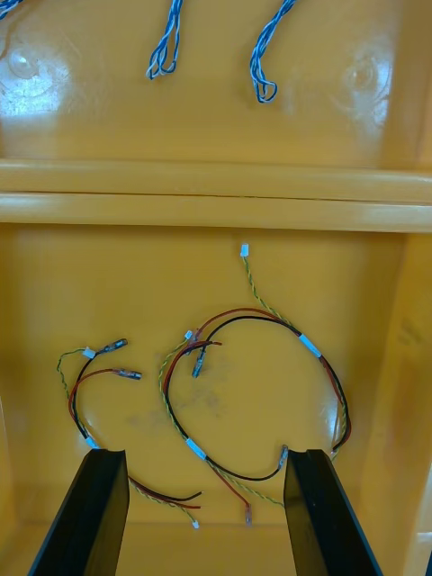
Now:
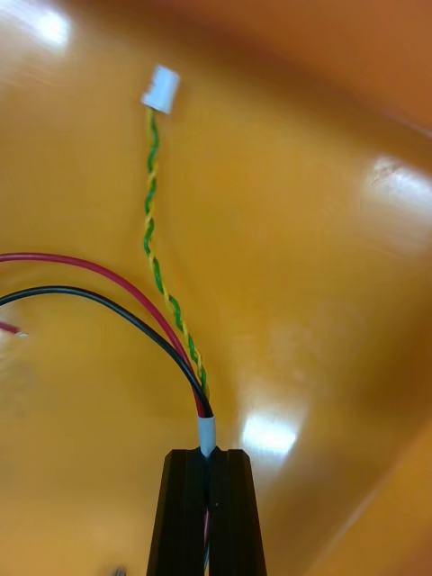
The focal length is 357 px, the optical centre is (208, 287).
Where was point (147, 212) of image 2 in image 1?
[251, 285]
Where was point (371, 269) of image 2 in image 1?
[333, 275]
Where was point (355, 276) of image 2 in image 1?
[329, 279]
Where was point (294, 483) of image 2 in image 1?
[345, 371]
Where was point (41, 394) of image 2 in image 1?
[232, 366]
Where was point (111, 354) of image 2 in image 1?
[253, 340]
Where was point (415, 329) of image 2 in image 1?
[361, 289]
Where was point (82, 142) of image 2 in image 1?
[224, 273]
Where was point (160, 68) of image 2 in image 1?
[242, 244]
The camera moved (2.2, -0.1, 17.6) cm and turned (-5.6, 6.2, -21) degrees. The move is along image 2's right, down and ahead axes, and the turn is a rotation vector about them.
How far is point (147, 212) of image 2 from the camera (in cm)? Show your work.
In image 1: (251, 285)
Lens distortion: small
With the camera's turn undone = (251, 285) rotated by (5.6, -6.2, 21) degrees = (217, 259)
Shift in x = 217 - 147 = 70 px
Pixels from centre = 217 - 208 = 9 px
Depth = (focal length * move right - pixels from centre * move ahead) / shift = (357 * 2.2 - 9 * 17.6) / 70 = (785.4 - 158.4) / 70 = 627 / 70 = 9.0 cm
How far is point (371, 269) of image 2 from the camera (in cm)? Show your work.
In image 1: (333, 275)
Lens distortion: small
With the camera's turn undone = (333, 275) rotated by (5.6, -6.2, 21) degrees = (294, 279)
Shift in x = 294 - 371 = -77 px
Pixels from centre = 294 - 208 = 86 px
Depth = (focal length * move right - pixels from centre * move ahead) / shift = (357 * 2.2 - 86 * 17.6) / (-77) = (785.4 - 1513.6) / (-77) = -728.2 / (-77) = 9.5 cm
